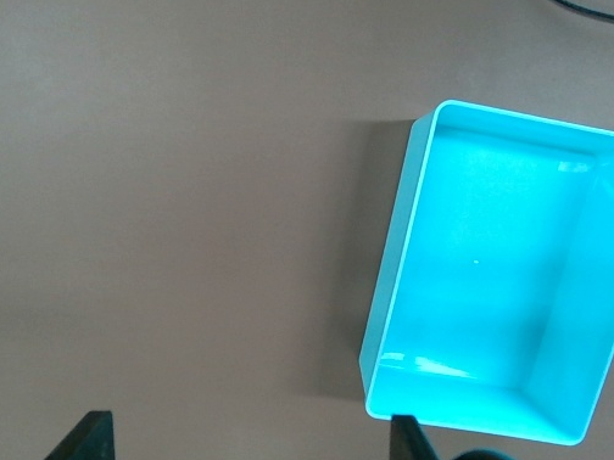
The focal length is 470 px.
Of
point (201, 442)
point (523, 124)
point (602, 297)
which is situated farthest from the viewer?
point (201, 442)

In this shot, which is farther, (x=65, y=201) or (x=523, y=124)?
(x=65, y=201)

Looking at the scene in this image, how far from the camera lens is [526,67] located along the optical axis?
1.750ft

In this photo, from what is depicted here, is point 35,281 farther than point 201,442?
No

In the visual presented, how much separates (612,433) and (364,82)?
55.4 centimetres

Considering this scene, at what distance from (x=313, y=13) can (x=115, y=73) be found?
0.727 ft

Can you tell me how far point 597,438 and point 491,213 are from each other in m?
0.345

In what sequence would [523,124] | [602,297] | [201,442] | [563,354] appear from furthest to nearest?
[201,442], [563,354], [602,297], [523,124]

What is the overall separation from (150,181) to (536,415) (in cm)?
51.4

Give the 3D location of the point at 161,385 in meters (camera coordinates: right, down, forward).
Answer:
(-0.180, 0.192, 0.564)

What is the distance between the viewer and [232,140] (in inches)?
20.62

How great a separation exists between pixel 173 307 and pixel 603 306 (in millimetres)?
474

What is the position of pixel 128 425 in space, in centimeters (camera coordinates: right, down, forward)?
(-22.4, 24.6, 57.0)

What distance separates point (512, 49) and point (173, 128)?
0.380 metres

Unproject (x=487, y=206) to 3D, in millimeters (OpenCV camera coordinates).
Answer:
(208, -27, 554)

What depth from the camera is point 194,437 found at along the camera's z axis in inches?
22.78

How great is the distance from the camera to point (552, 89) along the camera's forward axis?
0.540 meters

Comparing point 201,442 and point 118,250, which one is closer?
point 118,250

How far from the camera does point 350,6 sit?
0.510 m

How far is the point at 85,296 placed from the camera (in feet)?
1.773

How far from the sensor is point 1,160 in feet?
1.671

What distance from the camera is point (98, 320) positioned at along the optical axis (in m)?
0.546

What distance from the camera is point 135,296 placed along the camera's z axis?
1.785ft
